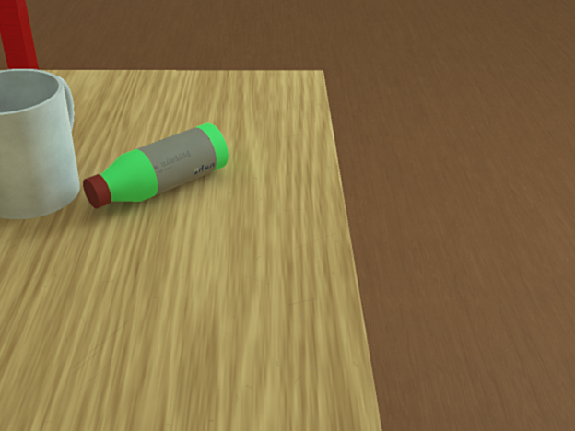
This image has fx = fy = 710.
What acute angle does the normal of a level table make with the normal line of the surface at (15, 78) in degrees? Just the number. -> 90
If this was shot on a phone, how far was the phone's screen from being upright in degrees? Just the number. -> 35
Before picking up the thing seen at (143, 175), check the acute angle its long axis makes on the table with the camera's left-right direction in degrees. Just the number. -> 41
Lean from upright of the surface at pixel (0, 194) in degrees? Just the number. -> 1
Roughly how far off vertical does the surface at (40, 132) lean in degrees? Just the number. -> 0
